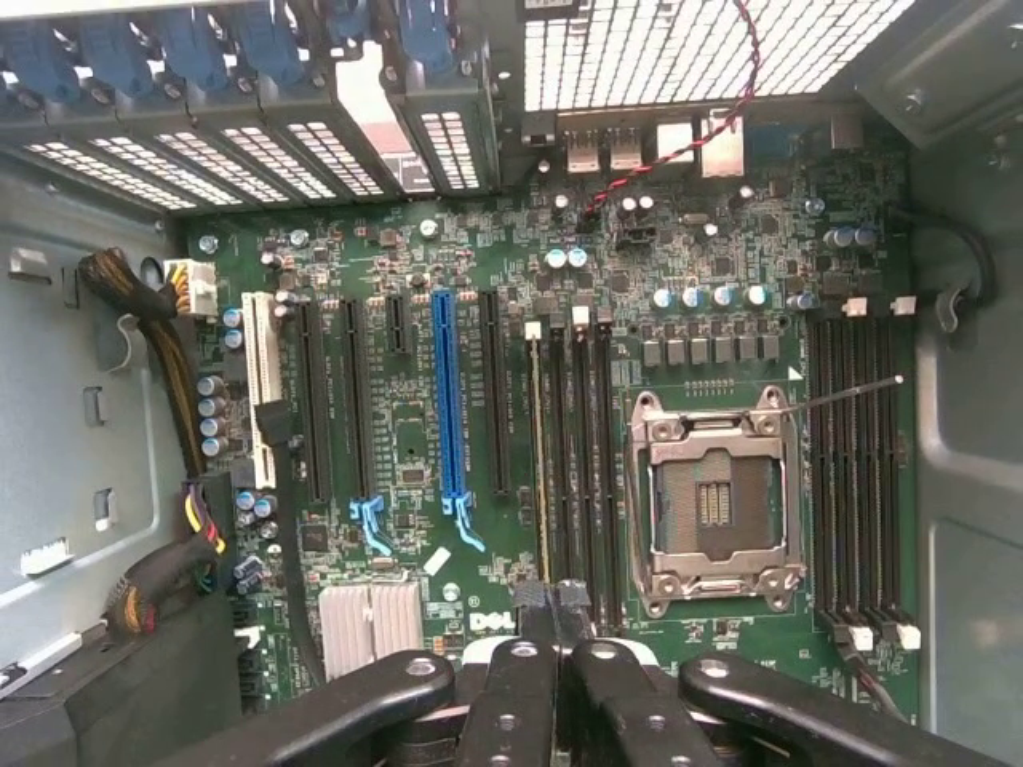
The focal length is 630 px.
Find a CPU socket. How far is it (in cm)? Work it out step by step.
Location: (712, 483)
Opposite edges: (709, 411), (718, 596)
Apparent size = sqrt((718 - 709)^2 + (596 - 411)^2) = 185 px
True size: about 8.4 cm
Depth = focal length * true size / apparent size = 630 * 8.4 / 185 = 28.6 cm
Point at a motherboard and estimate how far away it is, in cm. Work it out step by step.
Location: (534, 387)
Opposite edges: (205, 448), (913, 430)
Apparent size = sqrt((913 - 205)^2 + (448 - 430)^2) = 708 px
True size: about 31.8 cm
Depth = focal length * true size / apparent size = 630 * 31.8 / 708 = 28.3 cm
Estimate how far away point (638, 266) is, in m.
0.28
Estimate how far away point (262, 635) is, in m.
0.29
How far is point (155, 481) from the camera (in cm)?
26.5
